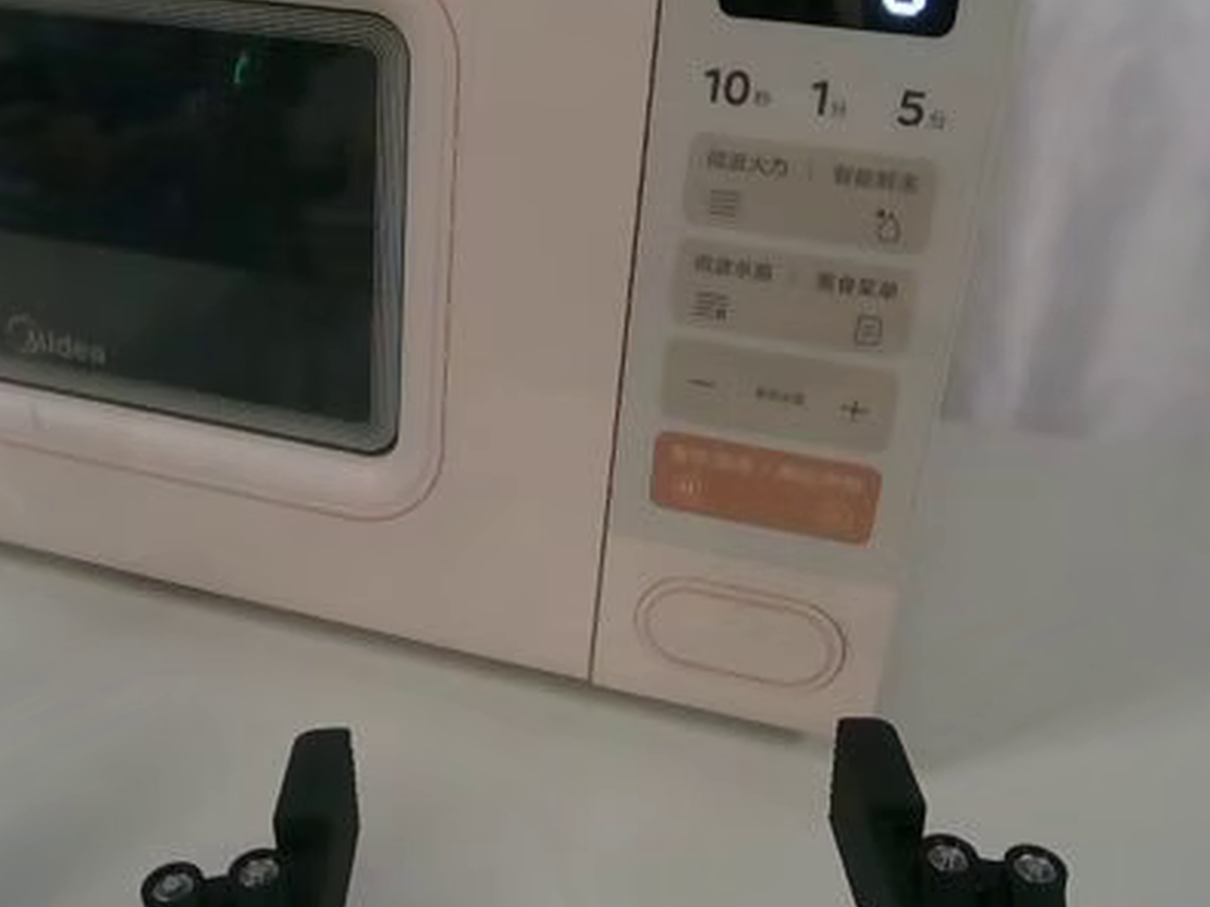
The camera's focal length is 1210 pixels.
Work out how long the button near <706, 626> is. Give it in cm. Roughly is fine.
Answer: The estimated length of the button near <706, 626> is 6 centimetres.
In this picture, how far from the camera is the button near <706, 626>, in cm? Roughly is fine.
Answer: The scene depth at the button near <706, 626> is 33 centimetres.
